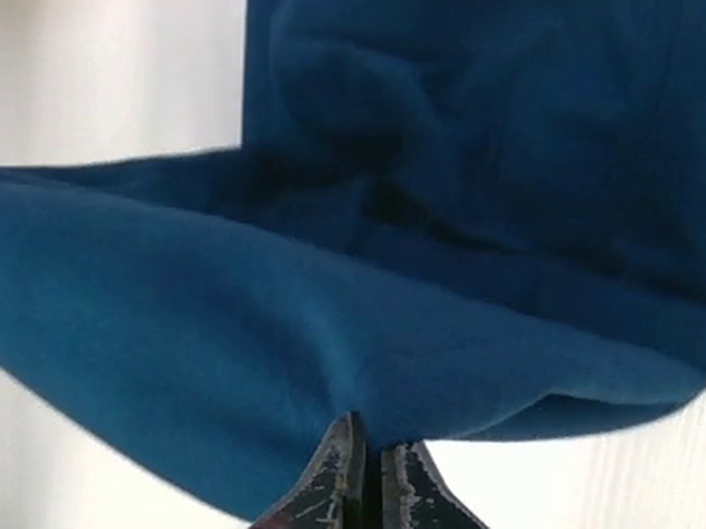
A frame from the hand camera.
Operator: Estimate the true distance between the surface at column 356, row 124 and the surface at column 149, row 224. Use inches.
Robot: It comes to 6.3 in.
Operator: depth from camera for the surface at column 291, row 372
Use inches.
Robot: The camera is 6.3 in from the surface at column 291, row 372.
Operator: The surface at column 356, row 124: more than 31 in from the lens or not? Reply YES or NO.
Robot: NO
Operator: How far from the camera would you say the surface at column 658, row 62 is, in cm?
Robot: The surface at column 658, row 62 sits about 27.1 cm away.
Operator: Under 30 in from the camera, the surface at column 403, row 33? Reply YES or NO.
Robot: YES
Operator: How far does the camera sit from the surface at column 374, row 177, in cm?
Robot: Close to 34.0 cm.
